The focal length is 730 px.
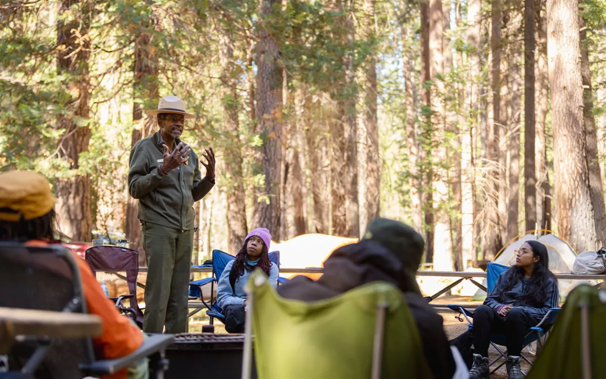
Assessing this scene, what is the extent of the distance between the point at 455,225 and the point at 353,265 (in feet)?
77.4

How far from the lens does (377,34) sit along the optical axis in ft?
74.5

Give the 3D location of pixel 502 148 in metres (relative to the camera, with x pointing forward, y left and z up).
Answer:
(27.55, -7.52, 1.56)

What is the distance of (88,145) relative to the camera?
12.5 m

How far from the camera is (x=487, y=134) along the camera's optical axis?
2658 centimetres

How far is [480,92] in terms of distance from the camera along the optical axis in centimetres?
2220

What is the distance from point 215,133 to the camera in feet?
40.2

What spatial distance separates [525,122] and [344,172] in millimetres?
5837

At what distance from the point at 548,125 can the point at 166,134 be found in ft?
98.2

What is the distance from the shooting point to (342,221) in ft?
65.7

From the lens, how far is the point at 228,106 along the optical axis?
15625 millimetres

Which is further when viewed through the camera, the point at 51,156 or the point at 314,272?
the point at 51,156

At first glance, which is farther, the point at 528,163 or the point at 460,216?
the point at 460,216

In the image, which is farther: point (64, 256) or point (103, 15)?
point (103, 15)

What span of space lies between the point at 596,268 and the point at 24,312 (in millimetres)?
7245

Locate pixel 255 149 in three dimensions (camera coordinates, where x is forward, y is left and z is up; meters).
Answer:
(14.86, 0.96, 0.82)

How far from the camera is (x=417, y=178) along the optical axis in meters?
18.9

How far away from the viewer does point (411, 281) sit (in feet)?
8.84

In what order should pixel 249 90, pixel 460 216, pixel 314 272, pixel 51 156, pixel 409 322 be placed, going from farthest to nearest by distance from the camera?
pixel 460 216
pixel 249 90
pixel 51 156
pixel 314 272
pixel 409 322

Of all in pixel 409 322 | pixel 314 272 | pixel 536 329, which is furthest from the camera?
pixel 314 272

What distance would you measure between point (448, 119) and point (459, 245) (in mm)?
6726

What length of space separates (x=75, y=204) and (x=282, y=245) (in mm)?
3573

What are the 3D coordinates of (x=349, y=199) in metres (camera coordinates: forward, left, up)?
(20.28, -1.29, -0.27)
